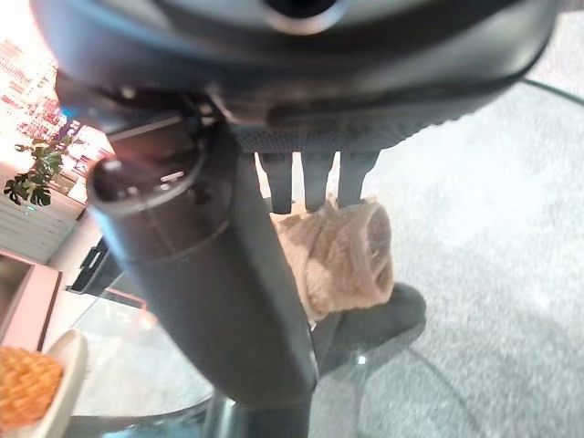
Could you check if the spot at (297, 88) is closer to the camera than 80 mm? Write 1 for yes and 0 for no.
1
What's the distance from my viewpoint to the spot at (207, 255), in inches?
2.5
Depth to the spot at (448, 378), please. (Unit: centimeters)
42.4
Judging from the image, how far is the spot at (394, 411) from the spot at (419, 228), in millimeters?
338
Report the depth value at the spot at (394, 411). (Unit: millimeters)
446
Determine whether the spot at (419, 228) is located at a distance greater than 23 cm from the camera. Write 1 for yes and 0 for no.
1
